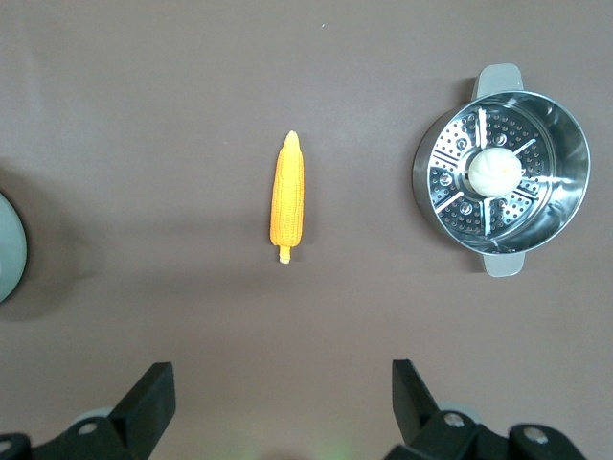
Query: Work out how far the spot at pixel (260, 41) is from the spot at pixel (489, 240). Answer in millimetres.
Result: 485
Query: what is distance of the spot at pixel (122, 269) to the camera
Answer in millimetres.
Result: 634
Query: How much distance lies between the spot at pixel (82, 255) and the spot at pixel (374, 345), point to point, in millimetres?
Result: 529
Query: From where this photo was taken, how far away is the spot at pixel (214, 110), in millimetres?
Result: 587
Query: I'd like the distance from the camera to the spot at pixel (374, 345). Answer in millimetres.
Result: 660
Query: What's the depth to the spot at pixel (82, 255), in millimetres?
Result: 630
